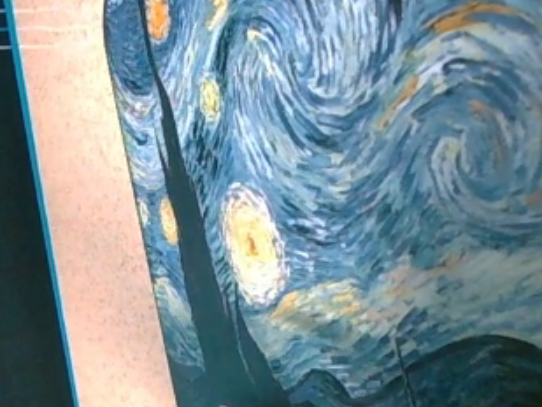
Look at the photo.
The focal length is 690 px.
> Please tell me the depth of the spot at pixel (232,171) as seen from the camera. Answer in a sentence.
The spot at pixel (232,171) is at a depth of 13.0 centimeters.
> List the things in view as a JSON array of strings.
["swirling blue night-sky picture", "speckled peach-coloured strip", "thin blue edge", "dark area at the left"]
> Tell me how much more distant the spot at pixel (193,149) is than the point near (504,149). Answer in a sentence.
Seen from the camera, the spot at pixel (193,149) lies further off than the point near (504,149) by about 6.9 centimeters.
> Which is the more distant of the spot at pixel (509,265) and the spot at pixel (197,395)? Answer in a sentence.
Checking the spot at pixel (509,265) against the spot at pixel (197,395), the farther from the camera turns out to be the spot at pixel (197,395).
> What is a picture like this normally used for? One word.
Decoration
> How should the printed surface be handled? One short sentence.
Handle it gently by the edges so the printed picture doesn't get scratched.
> Now find how far the point near (504,149) is from the spot at pixel (318,369). Answer in a sentence.
The real-world distance between the spot at pixel (318,369) and the point near (504,149) is approximately 5.4 centimeters.
